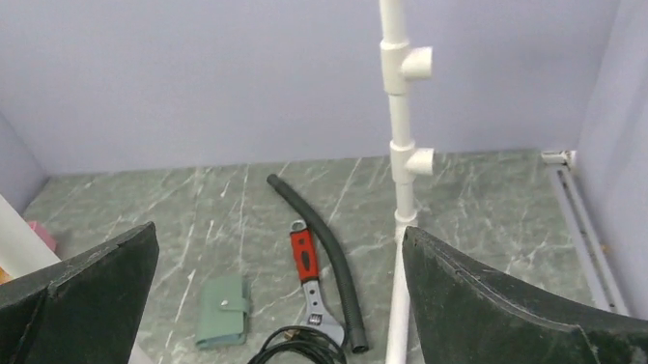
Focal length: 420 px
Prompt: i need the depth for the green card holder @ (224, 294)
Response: 665 mm.

